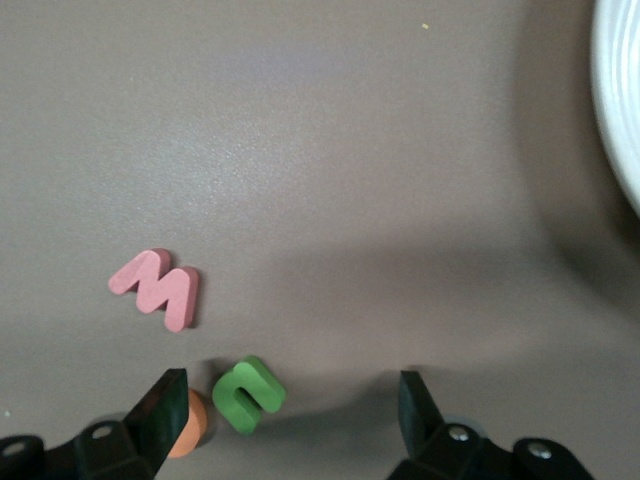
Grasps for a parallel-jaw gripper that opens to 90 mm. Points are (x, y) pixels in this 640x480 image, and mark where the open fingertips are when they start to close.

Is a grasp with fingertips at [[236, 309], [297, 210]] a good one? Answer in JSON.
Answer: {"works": false, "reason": "misses"}

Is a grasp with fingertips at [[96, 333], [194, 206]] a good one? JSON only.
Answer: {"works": true}

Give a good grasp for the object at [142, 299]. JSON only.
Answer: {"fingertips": [[137, 330], [191, 236]]}

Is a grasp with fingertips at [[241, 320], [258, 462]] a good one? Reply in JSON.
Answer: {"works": true}

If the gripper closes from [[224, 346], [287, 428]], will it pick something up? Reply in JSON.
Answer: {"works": true}

